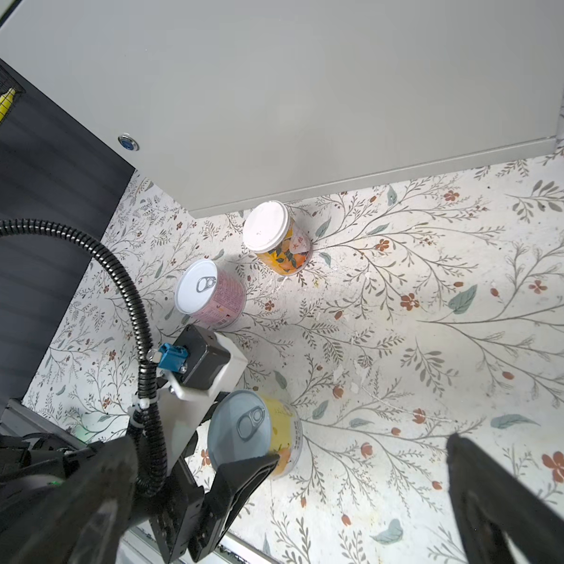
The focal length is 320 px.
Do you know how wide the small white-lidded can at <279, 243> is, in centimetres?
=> around 5.9 centimetres
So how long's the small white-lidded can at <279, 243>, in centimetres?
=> around 9.3 centimetres
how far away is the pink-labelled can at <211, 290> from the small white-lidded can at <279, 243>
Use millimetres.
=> around 108 millimetres
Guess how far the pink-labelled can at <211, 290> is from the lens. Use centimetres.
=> around 40.4 centimetres
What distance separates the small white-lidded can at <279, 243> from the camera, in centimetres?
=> around 37.4 centimetres
